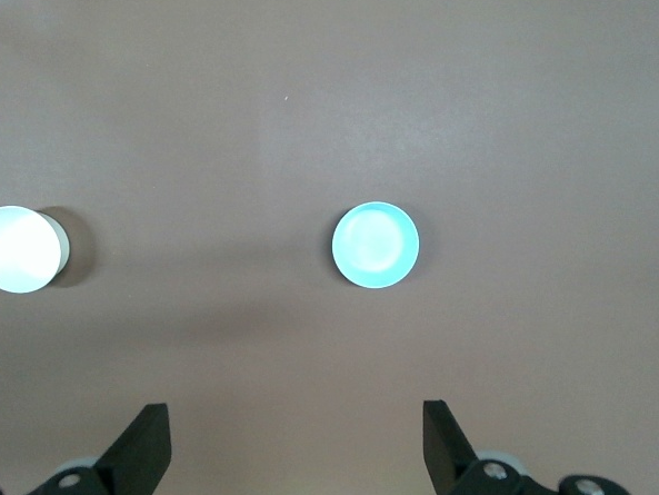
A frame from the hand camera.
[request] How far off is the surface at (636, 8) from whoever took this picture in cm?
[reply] 59.0 cm.
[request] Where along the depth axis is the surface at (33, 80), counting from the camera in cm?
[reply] 58.7 cm.
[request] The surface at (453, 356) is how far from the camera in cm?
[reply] 66.4 cm.
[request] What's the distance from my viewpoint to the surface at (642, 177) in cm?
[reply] 62.6 cm.
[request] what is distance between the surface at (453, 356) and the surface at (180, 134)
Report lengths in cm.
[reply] 52.3 cm.
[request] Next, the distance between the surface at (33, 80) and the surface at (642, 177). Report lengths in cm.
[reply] 87.6 cm.
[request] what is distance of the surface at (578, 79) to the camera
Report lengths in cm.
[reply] 60.3 cm.
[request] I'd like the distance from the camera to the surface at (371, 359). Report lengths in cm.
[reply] 66.2 cm.
